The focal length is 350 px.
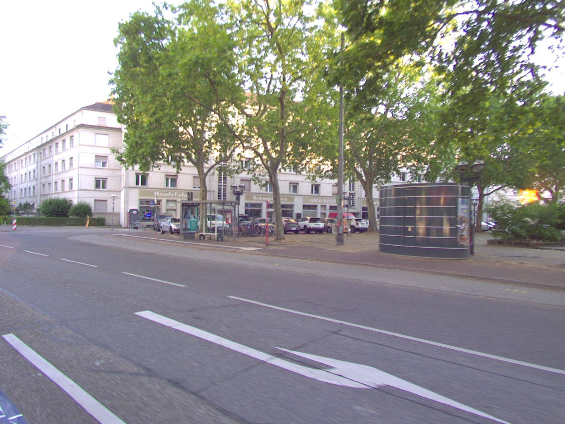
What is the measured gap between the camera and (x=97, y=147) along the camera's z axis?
4797 centimetres

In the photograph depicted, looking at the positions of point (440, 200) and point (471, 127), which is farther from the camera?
point (471, 127)

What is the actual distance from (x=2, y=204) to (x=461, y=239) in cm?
6342

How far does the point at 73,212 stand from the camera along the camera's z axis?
136 ft

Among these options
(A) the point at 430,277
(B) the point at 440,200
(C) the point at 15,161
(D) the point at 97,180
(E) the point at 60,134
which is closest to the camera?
(A) the point at 430,277

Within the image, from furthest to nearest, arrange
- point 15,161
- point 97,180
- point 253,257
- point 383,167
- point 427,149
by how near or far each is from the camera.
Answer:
point 15,161 → point 97,180 → point 383,167 → point 427,149 → point 253,257

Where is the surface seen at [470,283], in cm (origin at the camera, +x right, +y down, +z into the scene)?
(497, 183, 962)

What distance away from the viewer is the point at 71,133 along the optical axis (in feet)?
160

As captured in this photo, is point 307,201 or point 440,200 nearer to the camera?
point 440,200

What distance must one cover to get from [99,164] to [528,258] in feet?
164

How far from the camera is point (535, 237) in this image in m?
20.3

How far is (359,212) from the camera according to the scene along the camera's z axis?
57686 mm

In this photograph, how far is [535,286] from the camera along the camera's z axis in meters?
9.31

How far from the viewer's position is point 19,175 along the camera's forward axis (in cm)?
7396

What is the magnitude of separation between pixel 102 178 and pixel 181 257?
39749mm

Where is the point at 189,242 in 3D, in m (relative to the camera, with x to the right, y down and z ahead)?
(-5.90, 1.86, 22.13)

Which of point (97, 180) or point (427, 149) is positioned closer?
point (427, 149)

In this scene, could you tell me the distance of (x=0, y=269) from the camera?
9315 mm

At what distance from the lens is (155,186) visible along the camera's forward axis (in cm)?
4295

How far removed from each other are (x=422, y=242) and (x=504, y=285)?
157 inches

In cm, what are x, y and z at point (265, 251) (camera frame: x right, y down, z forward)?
(-82, 182, 1678)

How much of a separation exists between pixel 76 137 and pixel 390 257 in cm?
4879

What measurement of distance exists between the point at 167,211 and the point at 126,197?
505 centimetres
